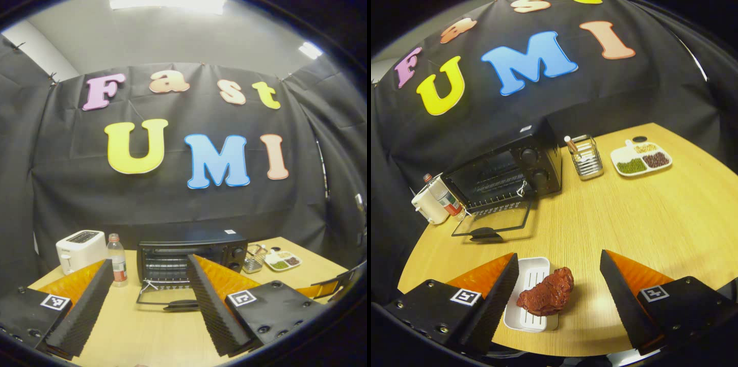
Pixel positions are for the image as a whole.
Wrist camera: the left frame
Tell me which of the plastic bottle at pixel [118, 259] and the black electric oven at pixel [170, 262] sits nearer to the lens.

Pretty sure it's the plastic bottle.

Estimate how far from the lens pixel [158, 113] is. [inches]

I'd estimate 33.6 inches.

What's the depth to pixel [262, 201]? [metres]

About 0.887 metres from the camera.

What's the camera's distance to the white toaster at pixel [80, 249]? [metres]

About 0.413 metres from the camera.

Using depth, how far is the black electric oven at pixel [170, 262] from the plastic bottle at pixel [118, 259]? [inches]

I'd say 9.1 inches.

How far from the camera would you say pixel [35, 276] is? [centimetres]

It's about 47.1 centimetres away.

